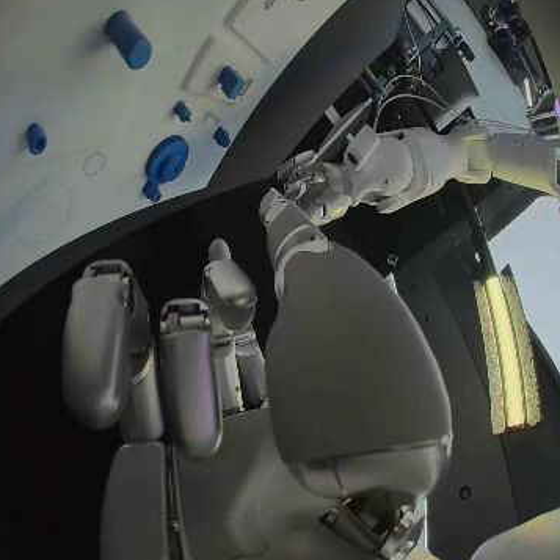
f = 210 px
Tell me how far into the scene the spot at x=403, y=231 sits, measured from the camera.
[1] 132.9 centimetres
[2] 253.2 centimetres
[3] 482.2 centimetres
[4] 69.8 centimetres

2

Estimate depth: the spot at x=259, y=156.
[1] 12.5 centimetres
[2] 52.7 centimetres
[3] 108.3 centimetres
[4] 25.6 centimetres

2

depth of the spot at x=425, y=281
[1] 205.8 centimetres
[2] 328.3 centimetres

1

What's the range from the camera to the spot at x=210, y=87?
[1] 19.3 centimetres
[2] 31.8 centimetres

1

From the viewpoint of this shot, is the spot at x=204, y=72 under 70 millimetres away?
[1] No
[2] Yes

1

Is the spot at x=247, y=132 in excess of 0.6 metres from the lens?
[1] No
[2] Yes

1

